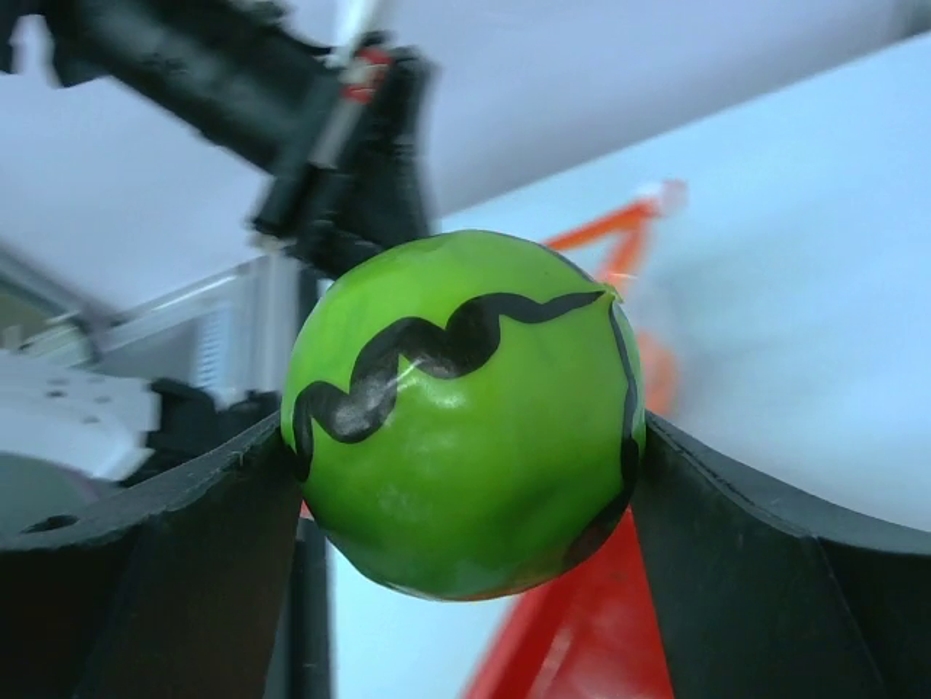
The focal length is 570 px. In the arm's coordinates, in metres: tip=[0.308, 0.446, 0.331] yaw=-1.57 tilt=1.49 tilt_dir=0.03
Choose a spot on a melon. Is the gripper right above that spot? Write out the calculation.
Melon: pixel (466, 395)
Going straight down, the gripper lands at: (467, 417)
Error right in the picture ≈ 0.014 m
Error up in the picture ≈ -0.020 m (measured in the arm's xy plane; from this camera angle, the point appears above the landing spot)
Picture right, in the arm's axes = (cos(yaw), sin(yaw)) = (cos(-1.57), sin(-1.57)) = (0.001, -1.000)
Picture up, in the arm's axes = (-sin(yaw), cos(yaw)) = (1.000, 0.001)
Move = error right × picture right + error up × picture up = 0.014 × (0.001, -1.000) + (-0.020) × (1.000, 0.001) = (-0.020, -0.014) m
Target = tip + move = (0.308, 0.446) + (-0.020, -0.014) = (0.288, 0.432) m
Distance to move = √((-0.020)² + (-0.014)²) = 0.024 m
Lined up (within 0.02 m)? 0.024 ≥ 0.02, so no
